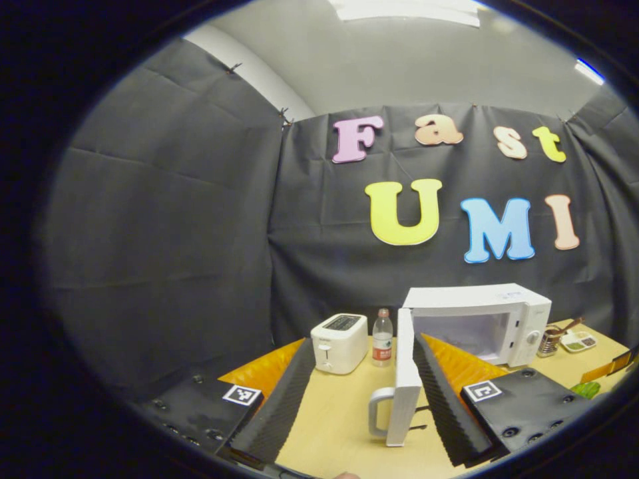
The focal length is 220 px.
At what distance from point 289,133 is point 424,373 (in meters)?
1.429

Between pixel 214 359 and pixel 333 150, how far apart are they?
1.287 m

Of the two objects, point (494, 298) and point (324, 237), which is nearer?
point (494, 298)

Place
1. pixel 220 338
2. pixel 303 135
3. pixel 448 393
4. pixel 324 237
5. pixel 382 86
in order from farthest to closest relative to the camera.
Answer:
pixel 382 86 → pixel 303 135 → pixel 324 237 → pixel 220 338 → pixel 448 393

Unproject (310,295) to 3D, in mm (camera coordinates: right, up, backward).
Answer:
(-51, -306, -1009)

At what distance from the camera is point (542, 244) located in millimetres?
568

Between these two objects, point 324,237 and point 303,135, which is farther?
point 303,135

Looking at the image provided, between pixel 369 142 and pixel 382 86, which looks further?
pixel 382 86

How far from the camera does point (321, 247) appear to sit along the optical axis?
987 mm

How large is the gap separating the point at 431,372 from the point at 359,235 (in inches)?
34.00

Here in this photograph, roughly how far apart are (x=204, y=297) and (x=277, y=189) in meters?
0.722

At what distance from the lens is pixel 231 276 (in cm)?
84.3

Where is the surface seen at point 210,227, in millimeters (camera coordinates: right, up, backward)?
(-448, 58, -788)

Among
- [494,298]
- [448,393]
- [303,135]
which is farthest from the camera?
[303,135]

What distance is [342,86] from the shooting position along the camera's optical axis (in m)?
1.955

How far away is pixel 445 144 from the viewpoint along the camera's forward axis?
840mm

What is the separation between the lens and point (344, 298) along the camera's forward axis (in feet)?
3.047

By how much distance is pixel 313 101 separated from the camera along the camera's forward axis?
2.344 meters

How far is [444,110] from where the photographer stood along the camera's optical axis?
85.0 cm

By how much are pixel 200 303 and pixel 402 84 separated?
283.5cm

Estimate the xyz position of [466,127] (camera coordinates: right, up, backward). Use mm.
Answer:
(745, 709, -786)

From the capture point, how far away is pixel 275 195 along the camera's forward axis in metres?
1.123

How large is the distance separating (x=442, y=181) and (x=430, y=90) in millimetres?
1978
